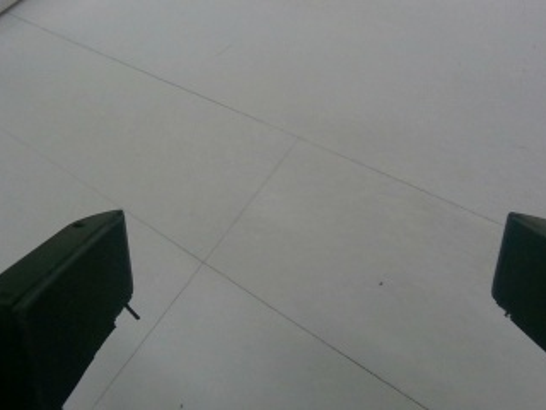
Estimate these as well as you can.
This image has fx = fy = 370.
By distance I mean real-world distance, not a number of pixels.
Distance of pixel (278, 154) relative to pixel (466, 390)?
149 mm
Estimate the camera's range to pixel (275, 180).
214 mm
Which lies at a shorter distance from the camera: pixel (156, 214) or pixel (301, 286)?
pixel (301, 286)
Give the 3D distance separating pixel (2, 193) and pixel (301, 286).
205 mm
What depth would a depth sensor at the camera report for pixel (2, 193)?
242 mm
What's the z-distance of pixel (234, 24) from the camera?
289 mm
How far away does pixel (466, 390) sit from the point where this was shot?
151 mm
